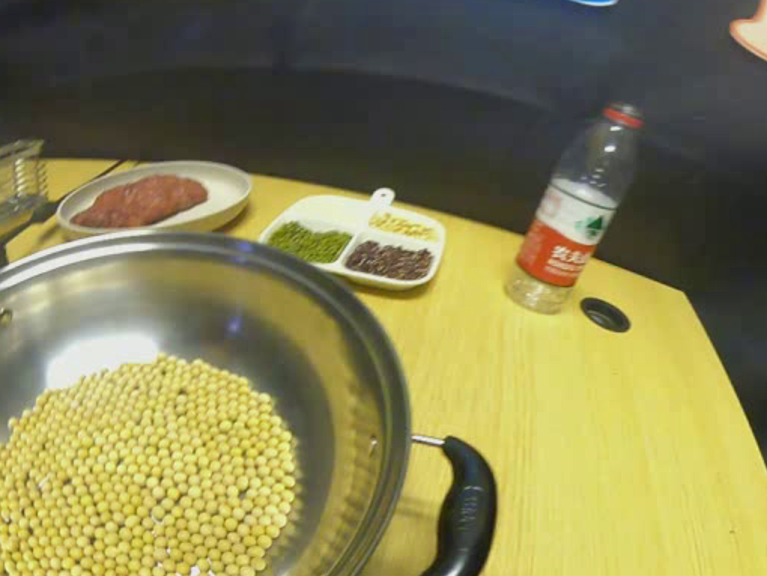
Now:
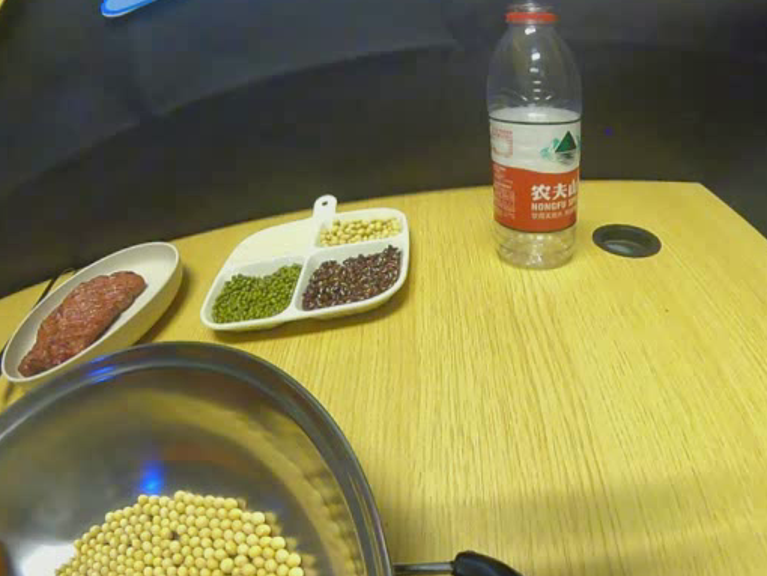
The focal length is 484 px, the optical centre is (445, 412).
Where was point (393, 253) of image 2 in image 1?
[426, 255]
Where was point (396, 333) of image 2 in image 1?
[410, 313]
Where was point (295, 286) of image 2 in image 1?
[342, 249]
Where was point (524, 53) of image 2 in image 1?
[602, 143]
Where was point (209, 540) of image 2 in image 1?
[215, 403]
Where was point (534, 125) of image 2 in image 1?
[580, 201]
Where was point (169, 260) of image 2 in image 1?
[239, 187]
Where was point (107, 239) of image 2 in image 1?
[188, 149]
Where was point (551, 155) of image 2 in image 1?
[581, 228]
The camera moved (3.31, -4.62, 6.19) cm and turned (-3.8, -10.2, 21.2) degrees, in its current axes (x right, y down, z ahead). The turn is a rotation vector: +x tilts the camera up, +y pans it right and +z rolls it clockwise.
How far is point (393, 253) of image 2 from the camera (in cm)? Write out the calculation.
Match in image 1: (426, 255)
Lens distortion: too large to triangulate
Depth ≈ 34.5 cm
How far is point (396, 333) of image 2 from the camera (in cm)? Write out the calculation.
Match in image 1: (410, 313)
Lens distortion: too large to triangulate
Depth ≈ 30.3 cm
